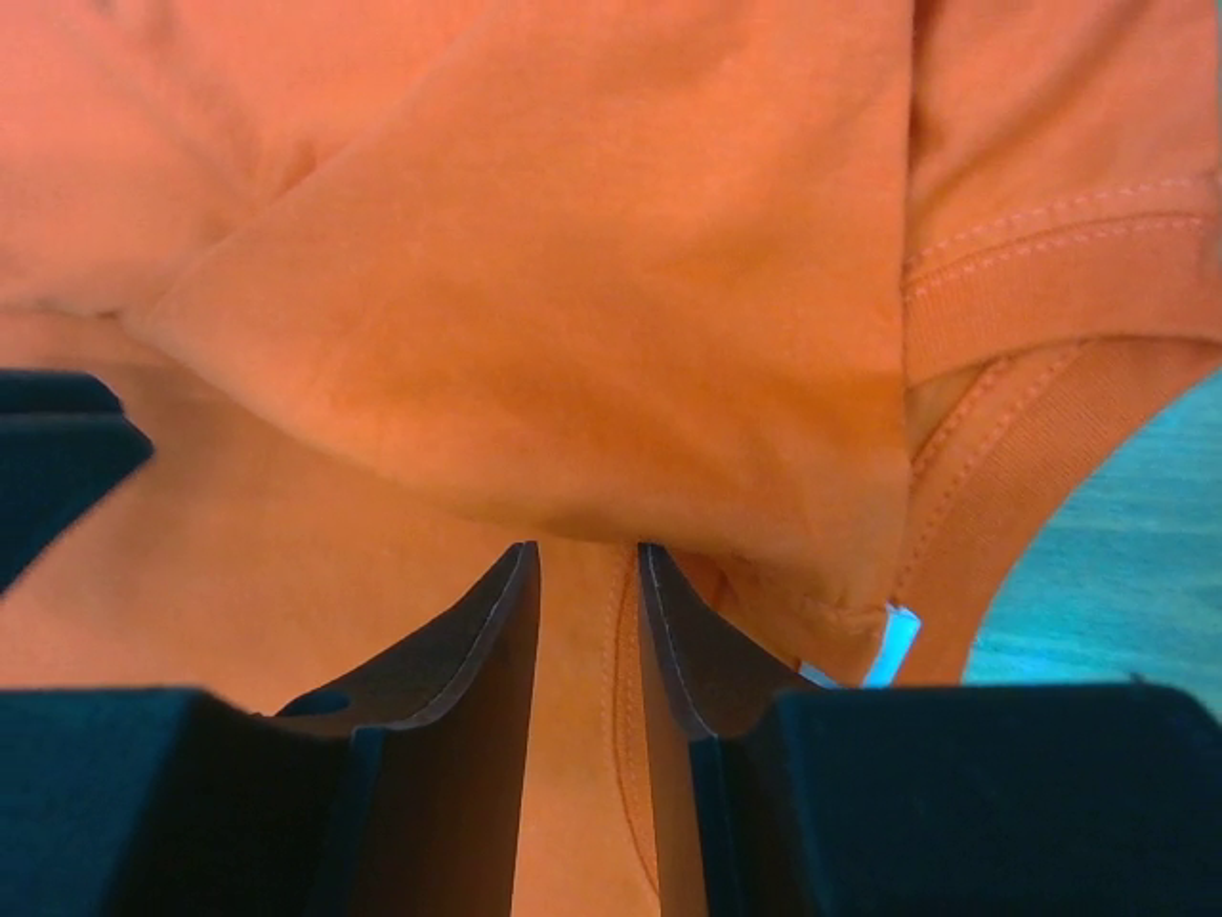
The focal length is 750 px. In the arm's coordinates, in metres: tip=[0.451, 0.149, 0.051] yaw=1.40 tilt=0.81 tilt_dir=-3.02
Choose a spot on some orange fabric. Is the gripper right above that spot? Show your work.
Orange fabric: pixel (787, 291)
Spot straight below the gripper: (598, 553)
Gap right in the picture ≈ 0.038 m
Gap up in the picture ≈ 0.053 m
Picture right, in the arm's axes = (cos(yaw), sin(yaw)) = (cos(1.40), sin(1.40)) = (0.170, 0.985)
Picture up, in the arm's axes = (-sin(yaw), cos(yaw)) = (-0.985, 0.170)
Move = gap right × picture right + gap up × picture up = 0.038 × (0.170, 0.985) + 0.053 × (-0.985, 0.170) = (-0.046, 0.046) m
Goal = tip + move = (0.451, 0.149) + (-0.046, 0.046) = (0.405, 0.195) m
Distance to move = √((-0.046)² + 0.046²) = 0.065 m
Lined up (within 0.02 m)? 0.065 ≥ 0.02, so no
